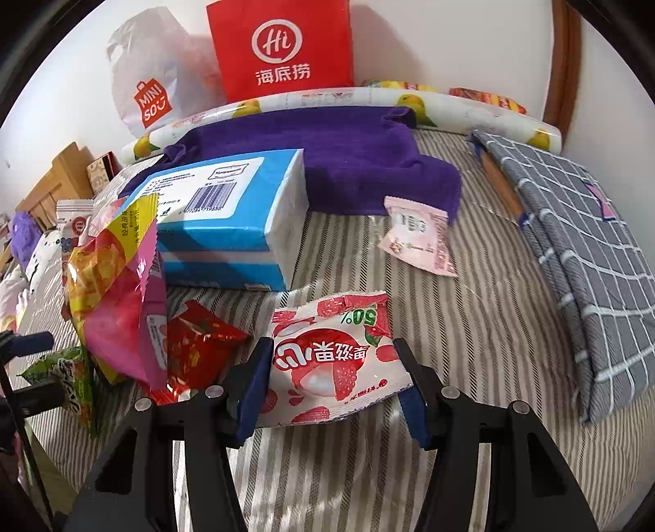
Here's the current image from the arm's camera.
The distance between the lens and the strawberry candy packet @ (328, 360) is 10.1 centimetres.
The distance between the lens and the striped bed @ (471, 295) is 16.1 centimetres.
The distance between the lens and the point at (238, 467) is 10.6 centimetres.
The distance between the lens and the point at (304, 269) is 18.2 centimetres.
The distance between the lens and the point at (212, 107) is 36.0 centimetres.
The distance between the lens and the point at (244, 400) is 7.2 centimetres.
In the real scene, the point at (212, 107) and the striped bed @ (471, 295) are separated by 51.2 centimetres, point to point.
